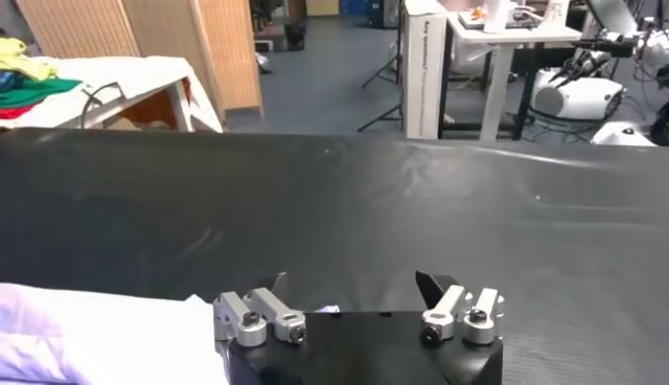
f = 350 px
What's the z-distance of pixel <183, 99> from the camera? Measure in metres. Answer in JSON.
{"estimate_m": 1.20}

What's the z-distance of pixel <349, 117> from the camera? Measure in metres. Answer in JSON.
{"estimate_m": 2.67}

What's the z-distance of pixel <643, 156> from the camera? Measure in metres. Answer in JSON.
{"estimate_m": 0.45}

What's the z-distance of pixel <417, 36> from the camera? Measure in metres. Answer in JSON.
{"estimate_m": 1.07}

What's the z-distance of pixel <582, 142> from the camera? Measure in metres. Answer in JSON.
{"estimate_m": 2.08}

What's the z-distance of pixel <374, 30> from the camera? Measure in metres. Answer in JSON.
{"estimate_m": 5.32}

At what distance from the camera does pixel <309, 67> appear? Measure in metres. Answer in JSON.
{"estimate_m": 3.91}

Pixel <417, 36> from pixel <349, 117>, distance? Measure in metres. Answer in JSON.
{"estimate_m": 1.61}

